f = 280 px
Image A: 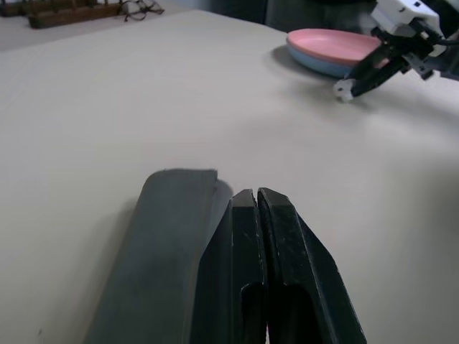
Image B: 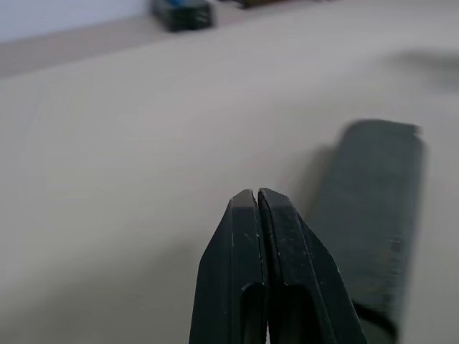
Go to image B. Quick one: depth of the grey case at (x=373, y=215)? In camera coordinates, the grey case at (x=373, y=215) has a depth of 13.2 cm.
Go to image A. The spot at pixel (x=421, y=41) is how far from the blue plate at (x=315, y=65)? The actual distance between the blue plate at (x=315, y=65) and the spot at pixel (x=421, y=41) is close to 14.5 cm.
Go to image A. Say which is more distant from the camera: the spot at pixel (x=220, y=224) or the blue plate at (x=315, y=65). In terms of distance to the camera, between the spot at pixel (x=220, y=224) and the blue plate at (x=315, y=65) the larger belongs to the blue plate at (x=315, y=65).
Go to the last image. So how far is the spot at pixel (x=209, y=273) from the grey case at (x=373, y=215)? The straight-line distance between the spot at pixel (x=209, y=273) and the grey case at (x=373, y=215) is 10.0 cm.
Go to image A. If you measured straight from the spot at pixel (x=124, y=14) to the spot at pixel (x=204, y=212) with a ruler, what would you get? Between the spot at pixel (x=124, y=14) and the spot at pixel (x=204, y=212), the distance is 67.3 cm.
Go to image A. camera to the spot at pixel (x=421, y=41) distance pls Seen from the camera, the spot at pixel (x=421, y=41) lies at a depth of 29.6 cm.
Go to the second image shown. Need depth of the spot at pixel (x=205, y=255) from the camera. Measured from the camera, the spot at pixel (x=205, y=255) is 6.8 cm away.
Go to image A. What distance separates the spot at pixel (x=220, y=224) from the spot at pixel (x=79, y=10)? The straight-line distance between the spot at pixel (x=220, y=224) and the spot at pixel (x=79, y=10) is 71.6 cm.
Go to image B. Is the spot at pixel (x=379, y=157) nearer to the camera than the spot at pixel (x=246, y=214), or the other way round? Of the spot at pixel (x=246, y=214) and the spot at pixel (x=379, y=157), the lower depth value goes to the spot at pixel (x=246, y=214).
